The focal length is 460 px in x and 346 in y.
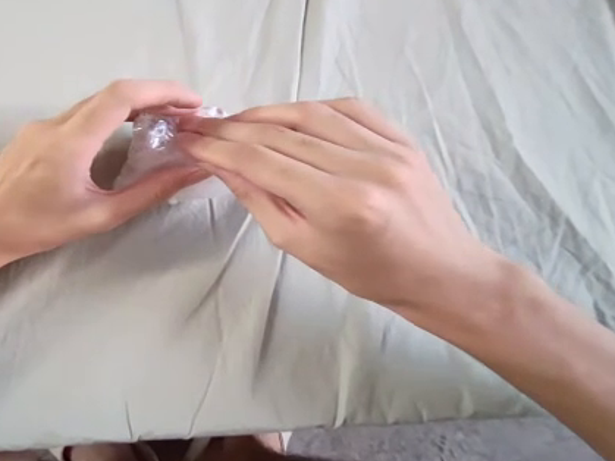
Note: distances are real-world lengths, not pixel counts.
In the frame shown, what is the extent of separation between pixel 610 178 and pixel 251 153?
291mm

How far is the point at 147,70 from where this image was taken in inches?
11.07

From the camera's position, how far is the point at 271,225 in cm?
22.5

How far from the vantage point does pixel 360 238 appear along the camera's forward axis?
0.657 ft

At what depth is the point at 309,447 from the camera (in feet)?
2.676

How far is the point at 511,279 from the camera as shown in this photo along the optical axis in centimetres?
25.1

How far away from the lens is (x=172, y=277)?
10.72 inches

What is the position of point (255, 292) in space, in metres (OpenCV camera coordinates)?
(-0.030, 0.047, 0.293)

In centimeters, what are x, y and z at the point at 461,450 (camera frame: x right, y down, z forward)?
(19.6, 42.1, 93.1)

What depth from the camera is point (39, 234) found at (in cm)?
19.7

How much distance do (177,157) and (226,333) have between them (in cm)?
13.8

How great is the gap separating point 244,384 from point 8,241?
0.167 metres

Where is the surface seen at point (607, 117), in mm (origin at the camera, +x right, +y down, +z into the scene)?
(191, -108, 412)

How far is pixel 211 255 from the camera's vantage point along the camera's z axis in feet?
0.931

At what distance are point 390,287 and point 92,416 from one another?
0.576ft

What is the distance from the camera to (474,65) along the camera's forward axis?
377 mm
